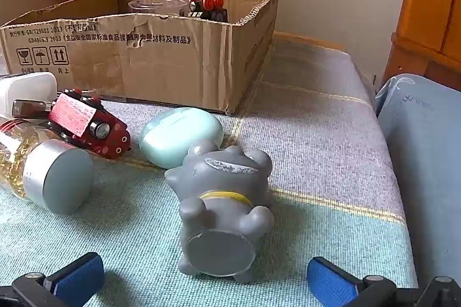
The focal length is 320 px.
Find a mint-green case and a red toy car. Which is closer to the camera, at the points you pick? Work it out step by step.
Mint-green case: pixel (181, 136), depth ~ 19.9 cm
Red toy car: pixel (86, 119), depth ~ 17.2 cm
Compare the depths: 17.2 < 19.9
Closer: red toy car
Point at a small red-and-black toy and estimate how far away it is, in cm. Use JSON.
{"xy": [206, 6], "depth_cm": 34.7}
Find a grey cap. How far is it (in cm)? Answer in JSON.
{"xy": [39, 165], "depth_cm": 14.8}
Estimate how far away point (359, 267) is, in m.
0.153
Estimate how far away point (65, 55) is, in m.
0.247
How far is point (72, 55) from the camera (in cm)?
24.5
